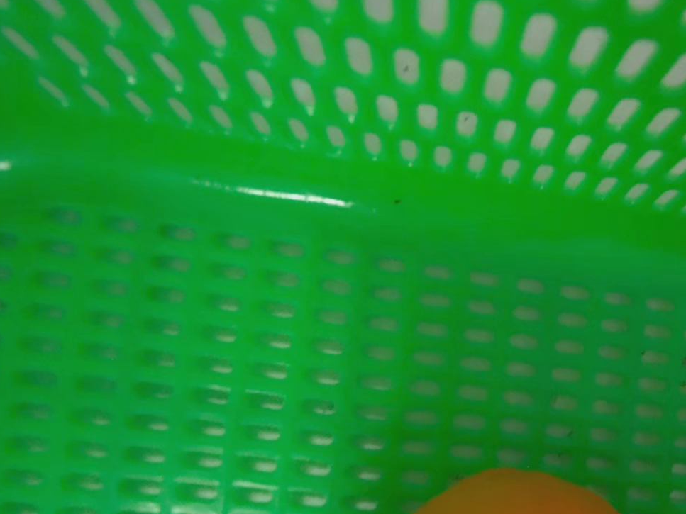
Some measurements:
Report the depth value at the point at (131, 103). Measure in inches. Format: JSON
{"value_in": 4.8}
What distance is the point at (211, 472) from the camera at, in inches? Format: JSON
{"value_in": 4.9}
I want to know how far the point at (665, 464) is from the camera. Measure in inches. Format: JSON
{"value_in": 4.4}
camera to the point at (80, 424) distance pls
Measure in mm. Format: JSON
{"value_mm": 130}
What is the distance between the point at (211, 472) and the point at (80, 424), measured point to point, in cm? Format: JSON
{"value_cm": 3.1}
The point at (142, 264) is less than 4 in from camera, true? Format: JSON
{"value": false}
